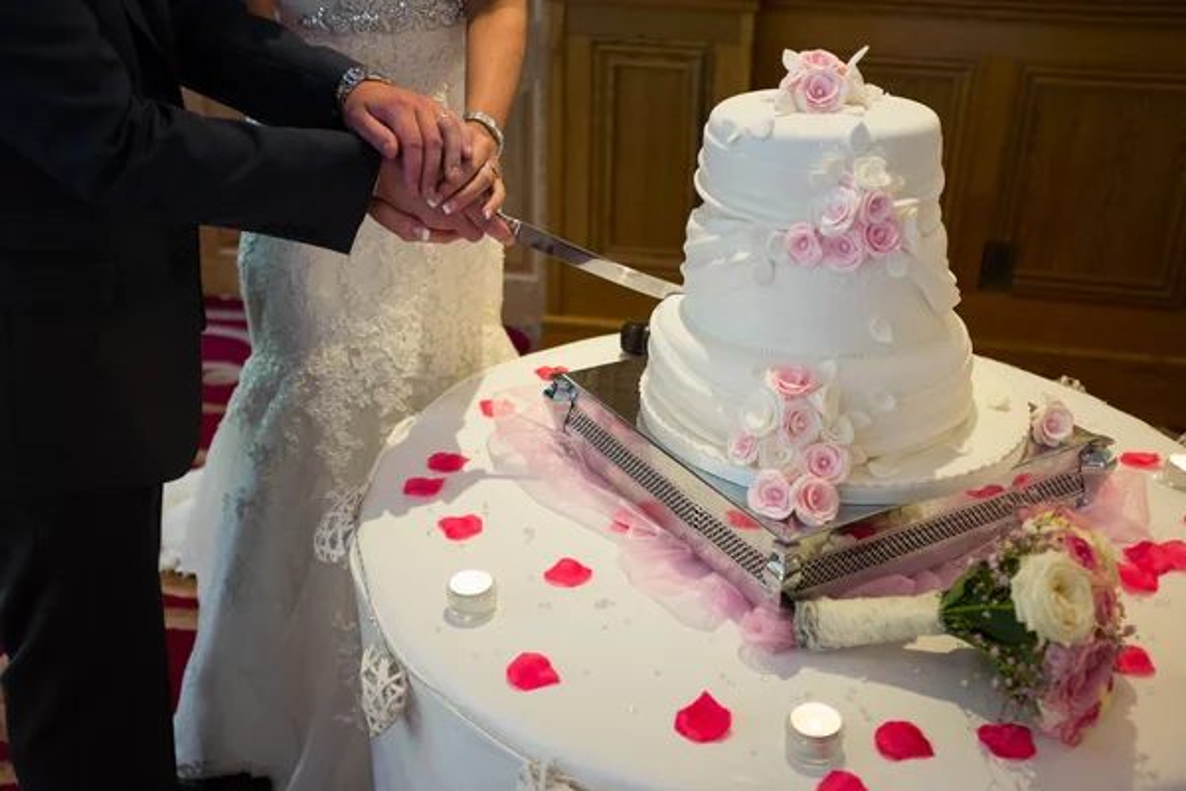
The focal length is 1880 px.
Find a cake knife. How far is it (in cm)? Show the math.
Pixel: (590, 262)
Edges: (499, 214), (680, 293)
Size in the image = sqrt((680 - 499)^2 + (293 - 214)^2) = 197 px
Physical size ≈ 18.3 cm
Distance = focal length * physical size / size in the image = 1880 * 18.3 / 197 = 174.6 cm
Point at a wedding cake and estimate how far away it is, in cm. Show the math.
Pixel: (823, 309)
Edges: (791, 52), (835, 511)
Size in the image = sqrt((835 - 791)^2 + (511 - 52)^2) = 461 px
Physical size ≈ 37.2 cm
Distance = focal length * physical size / size in the image = 1880 * 37.2 / 461 = 151.7 cm
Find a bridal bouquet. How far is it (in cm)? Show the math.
Pixel: (1013, 619)
Edges: (795, 615), (1123, 627)
Size in the image = sqrt((1123 - 795)^2 + (627 - 615)^2) = 328 px
Physical size ≈ 23.9 cm
Distance = focal length * physical size / size in the image = 1880 * 23.9 / 328 = 137.0 cm
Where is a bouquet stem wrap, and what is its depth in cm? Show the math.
Pixel: (866, 621)
Edges: (795, 627), (939, 614)
Size in the image = sqrt((939 - 795)^2 + (627 - 614)^2) = 145 px
Physical size ≈ 11.1 cm
Distance = focal length * physical size / size in the image = 1880 * 11.1 / 145 = 143.9 cm
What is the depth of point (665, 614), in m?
1.52
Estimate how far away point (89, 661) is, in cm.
166.7
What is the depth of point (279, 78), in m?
1.72
